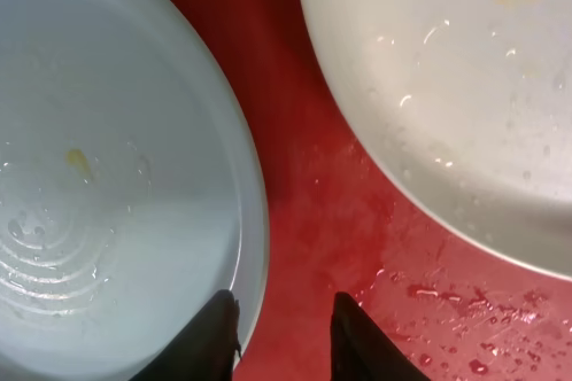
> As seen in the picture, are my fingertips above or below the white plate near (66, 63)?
In the picture, the fingertips are below the white plate near (66, 63).
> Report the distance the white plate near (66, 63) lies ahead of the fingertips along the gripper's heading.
2.1 in.
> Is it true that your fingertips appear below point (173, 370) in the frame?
No.
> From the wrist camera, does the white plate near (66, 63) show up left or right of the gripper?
I'm going with left.
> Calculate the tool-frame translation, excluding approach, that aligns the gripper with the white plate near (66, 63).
Go 2.8 in left and 2.1 in up.
